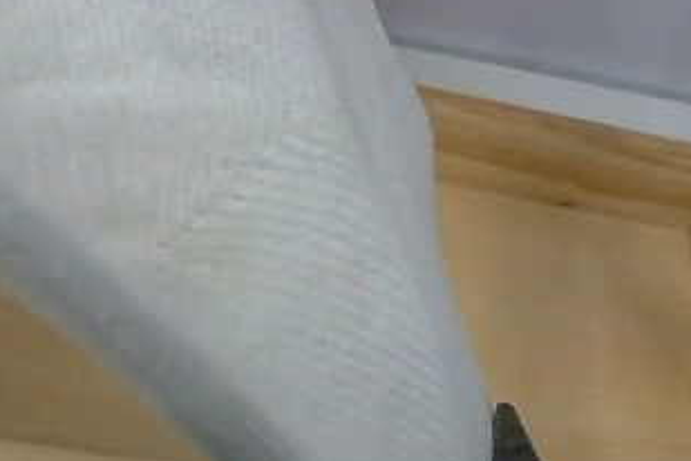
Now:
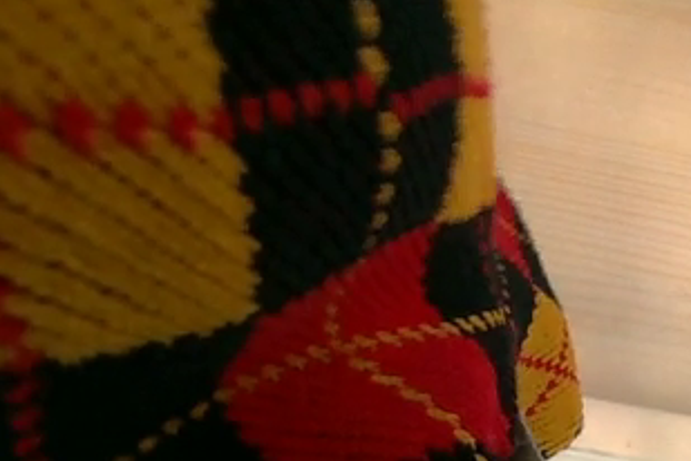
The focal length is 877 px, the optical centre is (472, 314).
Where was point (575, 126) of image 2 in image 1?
hidden
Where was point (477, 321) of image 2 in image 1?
moved
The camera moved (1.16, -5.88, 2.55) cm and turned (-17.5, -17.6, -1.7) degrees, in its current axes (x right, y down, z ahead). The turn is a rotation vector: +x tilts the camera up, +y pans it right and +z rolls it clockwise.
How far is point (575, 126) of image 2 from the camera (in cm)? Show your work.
In image 1: hidden, so can't triangulate
Depth ≈ 34.7 cm
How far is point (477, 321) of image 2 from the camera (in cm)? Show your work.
In image 1: it moved, so can't triangulate
Depth ≈ 10.1 cm
